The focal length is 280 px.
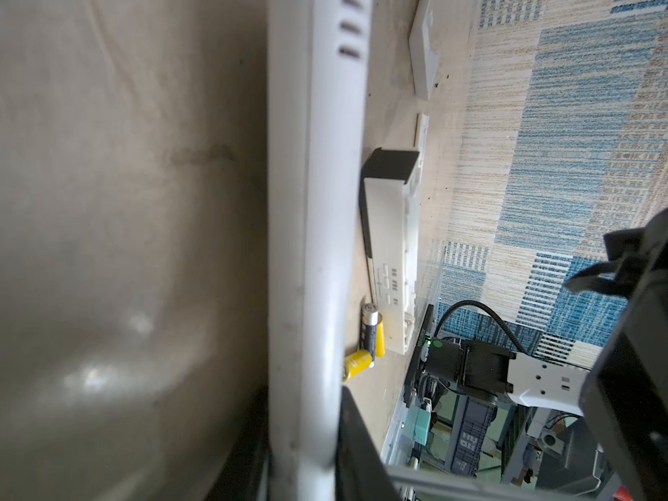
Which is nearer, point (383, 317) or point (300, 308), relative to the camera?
point (300, 308)

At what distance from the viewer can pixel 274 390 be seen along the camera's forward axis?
0.068 metres

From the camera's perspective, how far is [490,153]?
63.9cm

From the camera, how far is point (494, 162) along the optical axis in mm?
645

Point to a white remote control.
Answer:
(310, 217)

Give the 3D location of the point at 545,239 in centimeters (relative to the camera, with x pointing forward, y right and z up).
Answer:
(67.7, 46.0, 2.4)

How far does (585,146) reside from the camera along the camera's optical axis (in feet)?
1.890

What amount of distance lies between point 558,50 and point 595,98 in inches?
4.00

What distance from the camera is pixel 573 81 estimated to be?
542 millimetres

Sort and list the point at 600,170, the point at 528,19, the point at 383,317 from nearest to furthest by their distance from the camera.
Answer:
the point at 383,317 → the point at 528,19 → the point at 600,170

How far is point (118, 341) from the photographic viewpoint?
4.7 centimetres

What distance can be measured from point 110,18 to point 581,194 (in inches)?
30.59

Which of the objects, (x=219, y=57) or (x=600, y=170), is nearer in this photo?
(x=219, y=57)

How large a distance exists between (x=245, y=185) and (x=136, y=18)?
3.5 cm

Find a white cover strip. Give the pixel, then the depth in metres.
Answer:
[425, 52], 0.181 metres

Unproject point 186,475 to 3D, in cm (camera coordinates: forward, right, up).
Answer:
(6.8, -3.7, -5.3)

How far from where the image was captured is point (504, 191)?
663mm

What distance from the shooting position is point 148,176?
0.152ft

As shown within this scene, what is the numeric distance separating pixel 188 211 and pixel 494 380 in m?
0.521
